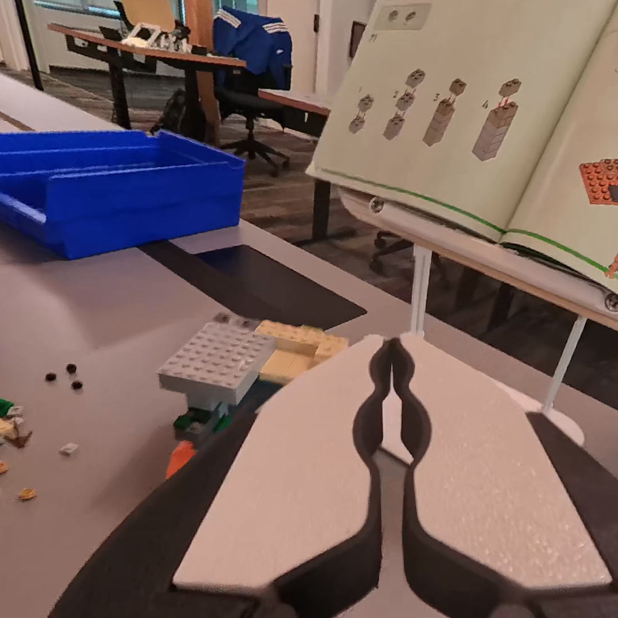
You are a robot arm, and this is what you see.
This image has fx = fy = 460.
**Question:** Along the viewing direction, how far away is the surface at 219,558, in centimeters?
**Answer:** Roughly 6.6 centimeters from the viewpoint.

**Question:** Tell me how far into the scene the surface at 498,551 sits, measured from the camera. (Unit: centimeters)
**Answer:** 6.0 centimeters.

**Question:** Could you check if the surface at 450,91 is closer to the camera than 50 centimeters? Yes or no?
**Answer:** yes

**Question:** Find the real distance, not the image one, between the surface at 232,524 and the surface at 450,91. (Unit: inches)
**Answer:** It comes to 13.3 inches.

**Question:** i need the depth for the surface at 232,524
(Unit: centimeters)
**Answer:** 7.2 centimeters.

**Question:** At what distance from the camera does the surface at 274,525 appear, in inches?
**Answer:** About 2.8 inches.

